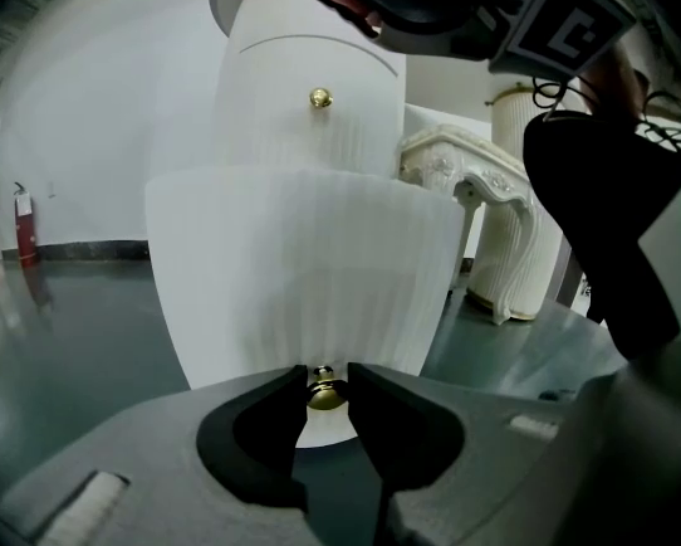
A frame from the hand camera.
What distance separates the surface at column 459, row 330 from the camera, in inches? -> 17.4
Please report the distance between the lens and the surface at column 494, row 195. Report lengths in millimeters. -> 318
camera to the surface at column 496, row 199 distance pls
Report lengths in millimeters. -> 323
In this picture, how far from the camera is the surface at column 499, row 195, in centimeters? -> 31.8
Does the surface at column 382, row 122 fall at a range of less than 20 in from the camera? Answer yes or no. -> yes
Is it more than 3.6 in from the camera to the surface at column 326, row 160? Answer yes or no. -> yes
